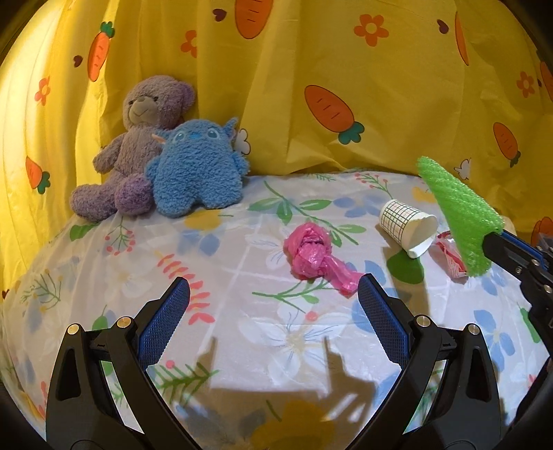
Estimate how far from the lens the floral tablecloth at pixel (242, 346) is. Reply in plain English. The distance from the camera to the floral tablecloth at pixel (242, 346) is 16.8 cm.
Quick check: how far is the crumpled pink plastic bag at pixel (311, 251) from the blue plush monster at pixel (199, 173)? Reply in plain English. The vector from the crumpled pink plastic bag at pixel (311, 251) to the blue plush monster at pixel (199, 173) has a length of 23.5 cm.
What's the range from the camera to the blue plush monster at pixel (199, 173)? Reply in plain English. Measured from the camera, the blue plush monster at pixel (199, 173) is 33.8 cm away.
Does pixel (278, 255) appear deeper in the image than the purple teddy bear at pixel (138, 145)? no
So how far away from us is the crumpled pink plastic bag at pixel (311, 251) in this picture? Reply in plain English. Measured from the camera, the crumpled pink plastic bag at pixel (311, 251) is 21.7 cm away.
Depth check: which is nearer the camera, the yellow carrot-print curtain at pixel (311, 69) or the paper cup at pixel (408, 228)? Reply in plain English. In this photo, of the yellow carrot-print curtain at pixel (311, 69) and the paper cup at pixel (408, 228), the one closer to the camera is the paper cup.
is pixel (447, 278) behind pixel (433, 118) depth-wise no
